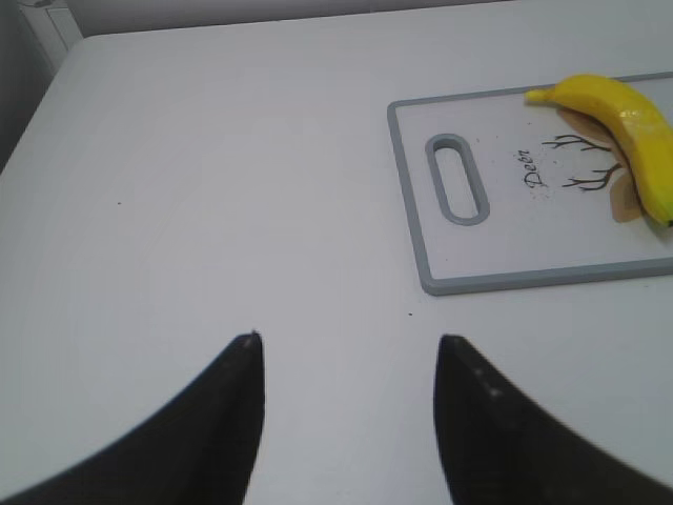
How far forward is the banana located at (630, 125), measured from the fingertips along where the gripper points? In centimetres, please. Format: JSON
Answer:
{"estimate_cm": 34.3}
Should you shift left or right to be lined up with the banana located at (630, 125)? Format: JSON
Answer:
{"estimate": "right"}
